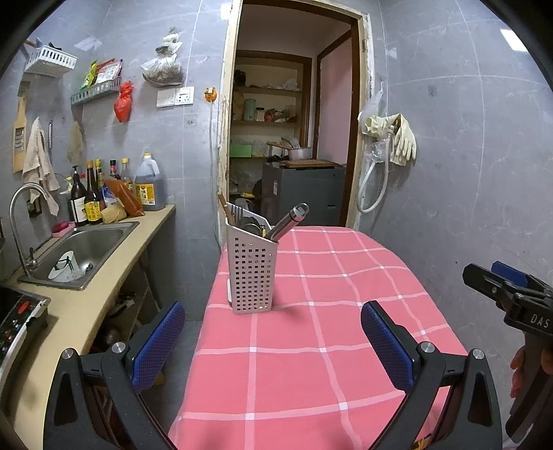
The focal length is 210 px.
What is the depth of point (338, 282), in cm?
45.3
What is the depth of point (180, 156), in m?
0.830
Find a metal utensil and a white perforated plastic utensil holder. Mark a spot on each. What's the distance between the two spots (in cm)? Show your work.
Metal utensil: at (298, 213), depth ≈ 26.5 cm
White perforated plastic utensil holder: at (252, 255), depth ≈ 31.0 cm
Gap in the image plane ≈ 8.4 cm
Depth gap = 31.0 - 26.5 = 4.5 cm
Straight-line distance = √(gap in the image plane² + depth gap²) = √(8.4² + 4.5²) = 9.5 cm
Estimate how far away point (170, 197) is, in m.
0.896
